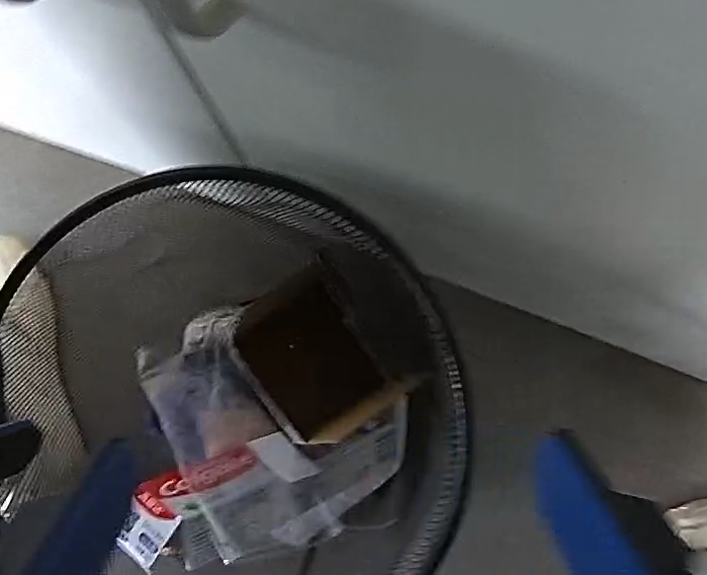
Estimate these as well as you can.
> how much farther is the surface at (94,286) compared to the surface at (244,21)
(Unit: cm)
37.5
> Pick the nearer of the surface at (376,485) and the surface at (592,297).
surface at (592,297)
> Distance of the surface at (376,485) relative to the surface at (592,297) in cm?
23.3
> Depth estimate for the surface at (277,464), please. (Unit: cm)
40.3
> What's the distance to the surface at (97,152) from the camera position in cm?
49.9
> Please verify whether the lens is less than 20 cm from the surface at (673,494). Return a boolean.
False
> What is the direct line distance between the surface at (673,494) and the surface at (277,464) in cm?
37.2
